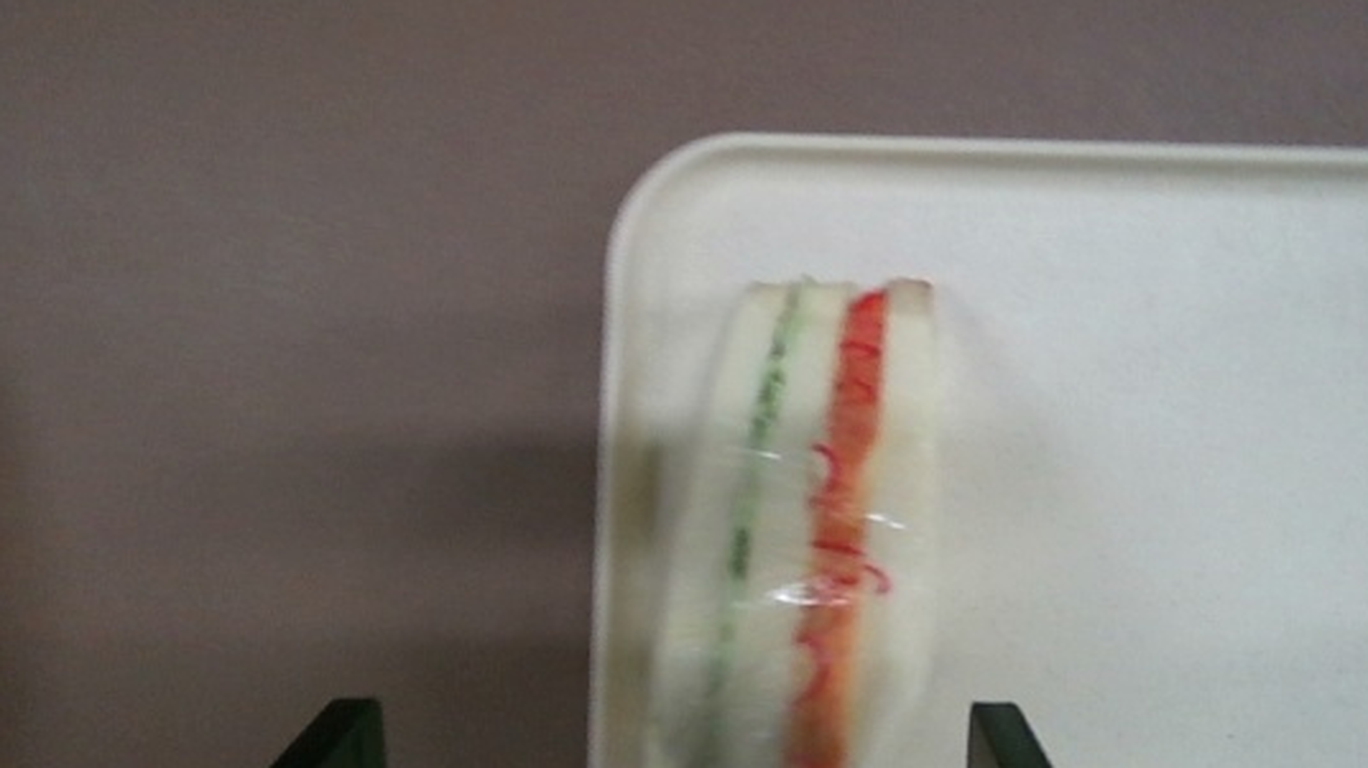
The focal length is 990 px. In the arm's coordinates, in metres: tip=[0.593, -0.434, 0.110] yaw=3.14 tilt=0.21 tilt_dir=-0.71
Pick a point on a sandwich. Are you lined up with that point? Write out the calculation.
Sandwich: at (787, 590)
Going straight down, the gripper lands at: (742, 625)
Error right in the picture: about 0.010 m
Error up in the picture: about 0.007 m
Picture right, in the arm's axes = (cos(yaw), sin(yaw)) = (cos(3.14), sin(3.14)) = (-1.000, 0.002)
Picture up, in the arm's axes = (-sin(yaw), cos(yaw)) = (-0.002, -1.000)
Move = error right * picture right + error up * picture up = 0.010 * (-1.000, 0.002) + 0.007 * (-0.002, -1.000) = (-0.010, -0.007) m
Target = tip + move = (0.593, -0.434) + (-0.010, -0.007) = (0.583, -0.441) m
Length of the move = sqrt((-0.010)^2 + (-0.007)^2) = 0.012 m
Lined up (within 0.02 m)? 0.012 < 0.02, so yes
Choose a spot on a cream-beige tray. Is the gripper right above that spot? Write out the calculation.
Cream-beige tray: at (1262, 437)
Going straight down, the gripper lands at: (742, 625)
Error right in the picture: about 0.124 m
Error up in the picture: about 0.038 m
Picture right, in the arm's axes = (cos(yaw), sin(yaw)) = (cos(3.14), sin(3.14)) = (-1.000, 0.002)
Picture up, in the arm's axes = (-sin(yaw), cos(yaw)) = (-0.002, -1.000)
Move = error right * picture right + error up * picture up = 0.124 * (-1.000, 0.002) + 0.038 * (-0.002, -1.000) = (-0.124, -0.038) m
Target = tip + move = (0.593, -0.434) + (-0.124, -0.038) = (0.469, -0.472) m
Length of the move = sqrt((-0.124)^2 + (-0.038)^2) = 0.130 m
Lined up (within 0.02 m)? 0.130 >= 0.02, so no
